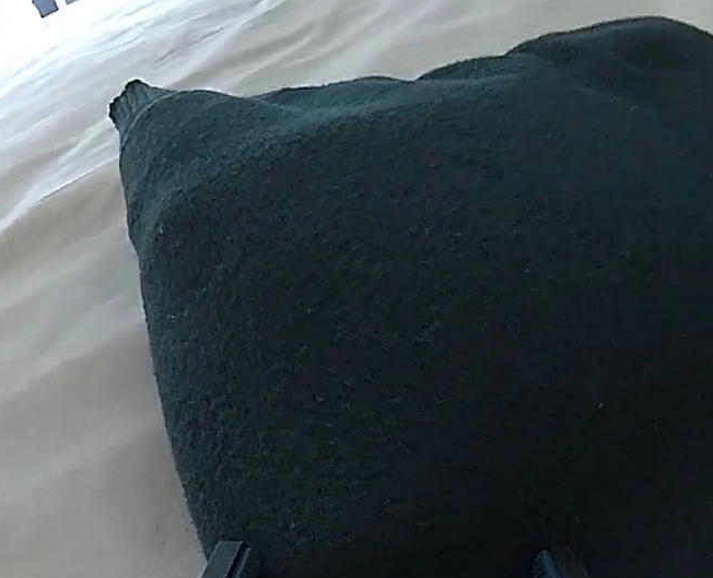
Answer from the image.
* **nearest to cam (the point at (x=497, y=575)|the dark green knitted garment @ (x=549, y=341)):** the point at (x=497, y=575)
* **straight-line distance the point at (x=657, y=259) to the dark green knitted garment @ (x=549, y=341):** 0.042 m
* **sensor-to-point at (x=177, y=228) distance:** 0.201 m
